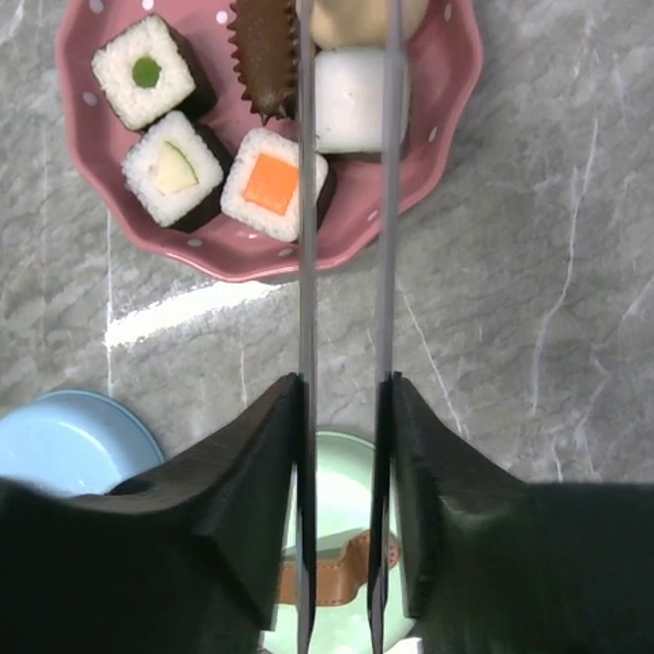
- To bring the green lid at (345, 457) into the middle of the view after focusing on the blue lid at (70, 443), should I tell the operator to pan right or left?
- Right.
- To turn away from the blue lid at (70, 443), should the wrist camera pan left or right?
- Right.
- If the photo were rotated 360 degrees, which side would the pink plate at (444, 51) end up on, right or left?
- Right.
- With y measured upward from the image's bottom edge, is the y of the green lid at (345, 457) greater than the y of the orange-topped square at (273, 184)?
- No.
